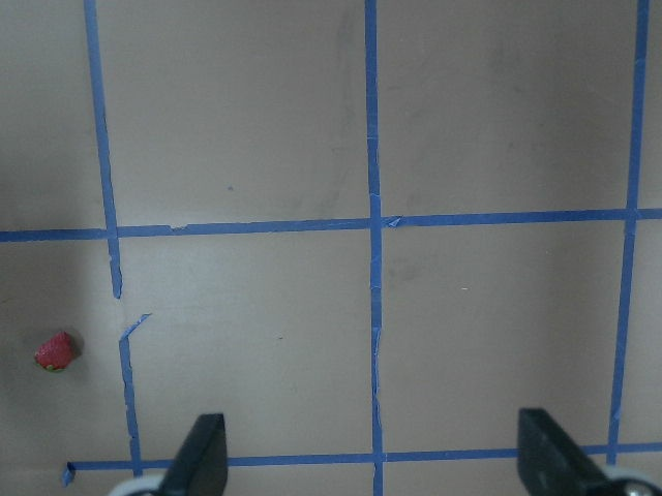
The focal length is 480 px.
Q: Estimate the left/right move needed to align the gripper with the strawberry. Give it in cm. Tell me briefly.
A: 26.9 centimeters left, more or less.
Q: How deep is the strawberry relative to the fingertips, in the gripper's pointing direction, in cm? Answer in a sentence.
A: It's 26.8 centimeters.
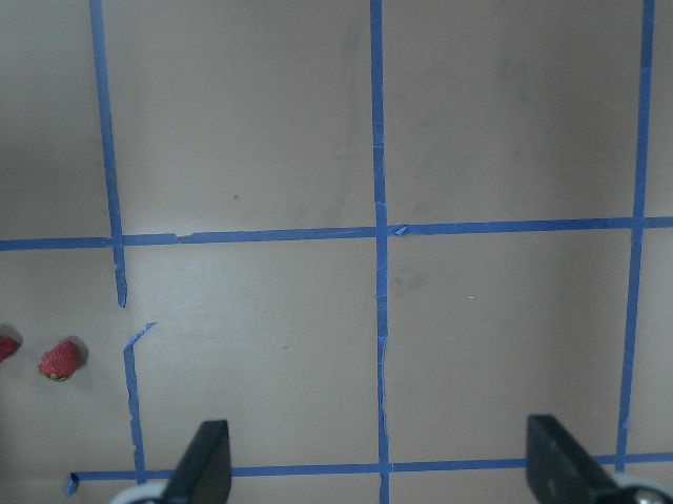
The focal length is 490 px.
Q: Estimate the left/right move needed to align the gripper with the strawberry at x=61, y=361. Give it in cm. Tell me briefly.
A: 26.7 centimeters left, more or less.
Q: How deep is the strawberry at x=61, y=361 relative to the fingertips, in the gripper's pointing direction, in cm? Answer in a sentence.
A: It's 27.4 centimeters.
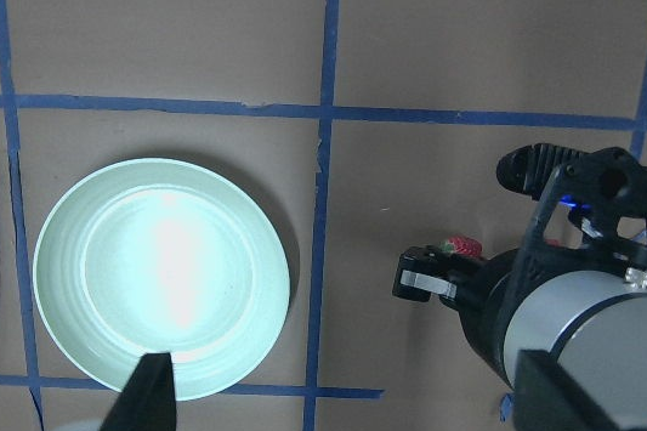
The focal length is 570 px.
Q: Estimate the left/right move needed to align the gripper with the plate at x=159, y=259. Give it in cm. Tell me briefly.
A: 13.1 centimeters left, more or less.
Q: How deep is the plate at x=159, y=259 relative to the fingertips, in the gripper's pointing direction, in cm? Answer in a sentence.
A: It's 28.6 centimeters.
